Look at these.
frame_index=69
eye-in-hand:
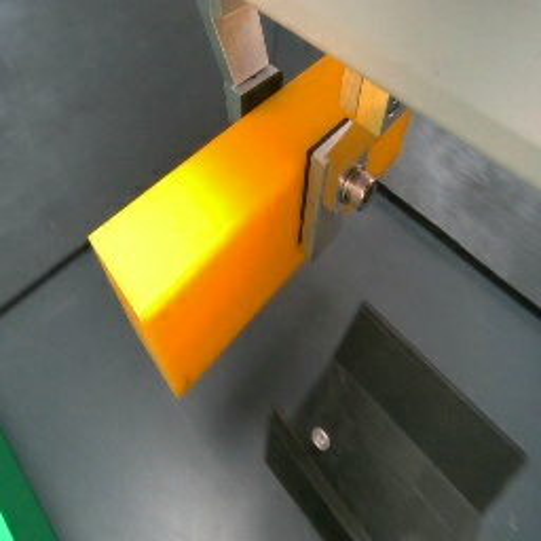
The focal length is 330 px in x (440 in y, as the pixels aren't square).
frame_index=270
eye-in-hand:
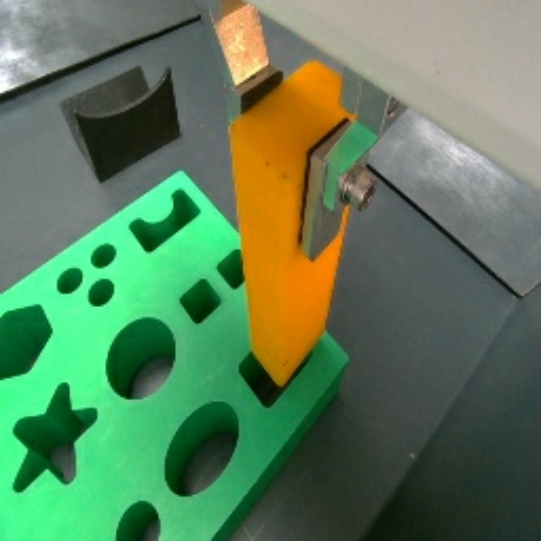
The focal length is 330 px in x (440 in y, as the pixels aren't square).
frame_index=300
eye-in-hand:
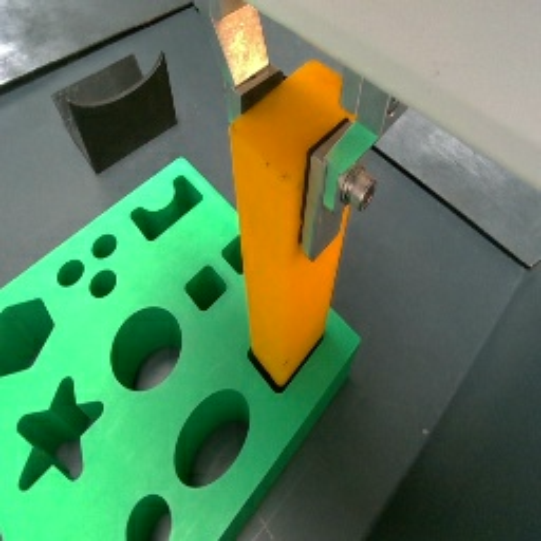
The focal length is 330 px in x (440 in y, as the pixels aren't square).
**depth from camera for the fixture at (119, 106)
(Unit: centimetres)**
Approx. 38.9 centimetres.

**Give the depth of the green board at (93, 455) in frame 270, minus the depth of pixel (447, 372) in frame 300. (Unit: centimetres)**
-6.8 centimetres.

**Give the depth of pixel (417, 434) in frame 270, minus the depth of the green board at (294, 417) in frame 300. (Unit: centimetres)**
5.4 centimetres.

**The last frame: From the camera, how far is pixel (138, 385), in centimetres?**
Approx. 28.2 centimetres.

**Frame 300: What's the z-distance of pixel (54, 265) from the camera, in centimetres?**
Approx. 28.2 centimetres.

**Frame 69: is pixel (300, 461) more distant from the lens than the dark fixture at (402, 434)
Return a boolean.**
False

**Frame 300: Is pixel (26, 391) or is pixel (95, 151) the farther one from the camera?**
Pixel (95, 151).

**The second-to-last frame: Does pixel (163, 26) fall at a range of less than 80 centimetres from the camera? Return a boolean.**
True

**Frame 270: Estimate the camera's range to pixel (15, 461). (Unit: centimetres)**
Approx. 21.7 centimetres.

